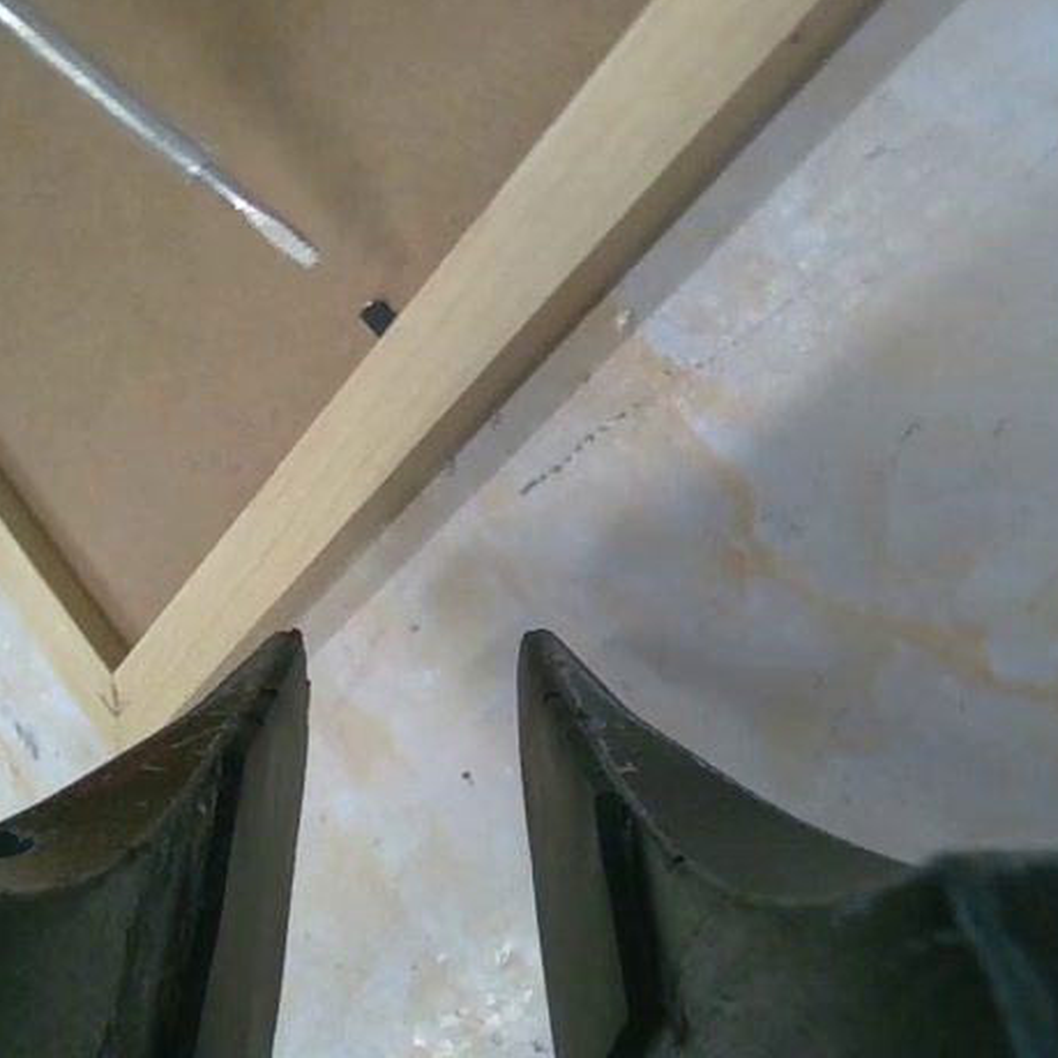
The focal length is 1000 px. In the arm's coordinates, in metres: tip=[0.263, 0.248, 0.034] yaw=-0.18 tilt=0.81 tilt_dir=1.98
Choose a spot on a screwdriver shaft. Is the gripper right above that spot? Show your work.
Screwdriver shaft: pixel (130, 114)
Going straight down, the gripper lands at: (480, 610)
Gap right in the picture ~ -0.042 m
Gap up in the picture ~ 0.077 m
Picture right, in the arm's axes = (cos(yaw), sin(yaw)) = (cos(-0.18), sin(-0.18)) = (0.984, -0.179)
Picture up, in the arm's axes = (-sin(yaw), cos(yaw)) = (0.179, 0.984)
Move = gap right * picture right + gap up * picture up = -0.042 * (0.984, -0.179) + 0.077 * (0.179, 0.984) = (-0.028, 0.083) m
Goal = tip + move = (0.263, 0.248) + (-0.028, 0.083) = (0.235, 0.331) m
Distance to move = sqrt((-0.028)**2 + 0.083**2) = 0.088 m
Lined up (within 0.02 m)? 0.088 >= 0.02, so no
